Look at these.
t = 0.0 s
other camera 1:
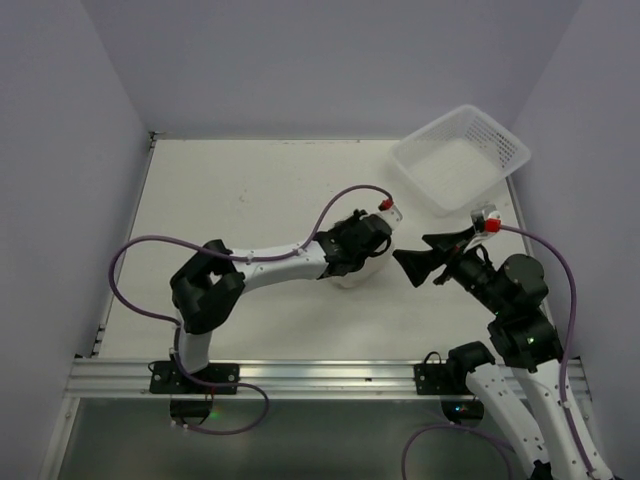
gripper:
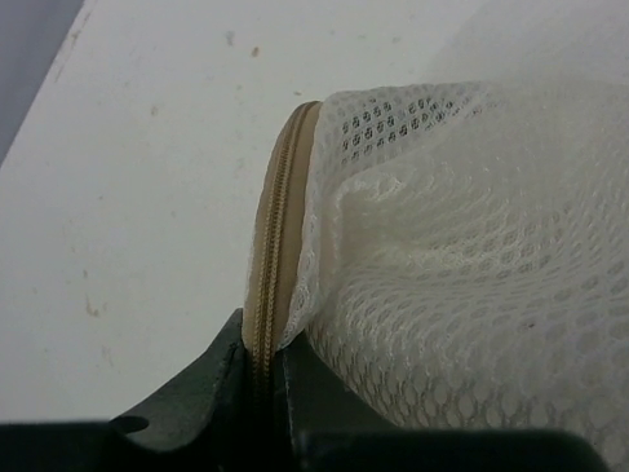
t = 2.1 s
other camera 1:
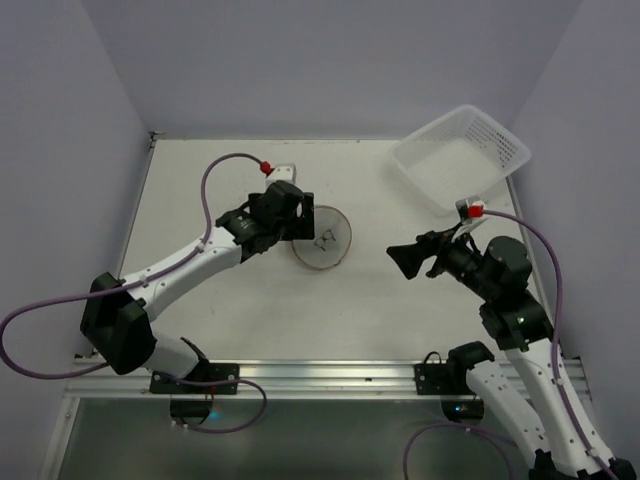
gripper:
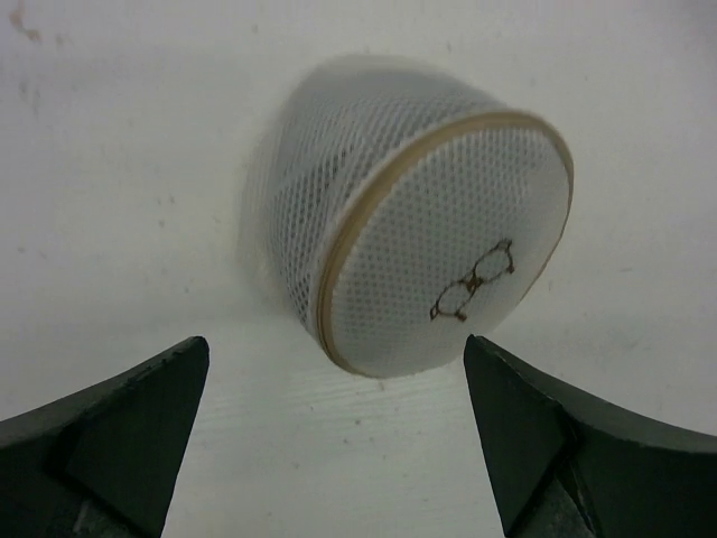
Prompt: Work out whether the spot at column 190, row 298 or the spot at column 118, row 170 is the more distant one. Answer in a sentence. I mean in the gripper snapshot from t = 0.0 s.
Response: The spot at column 118, row 170 is farther.

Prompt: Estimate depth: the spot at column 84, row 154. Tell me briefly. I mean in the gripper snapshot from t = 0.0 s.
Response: Approximately 17.4 inches.

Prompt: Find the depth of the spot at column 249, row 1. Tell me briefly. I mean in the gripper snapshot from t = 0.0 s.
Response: Approximately 12.5 inches.

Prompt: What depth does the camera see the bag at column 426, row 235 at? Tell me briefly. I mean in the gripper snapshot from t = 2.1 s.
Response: Approximately 7.6 inches.

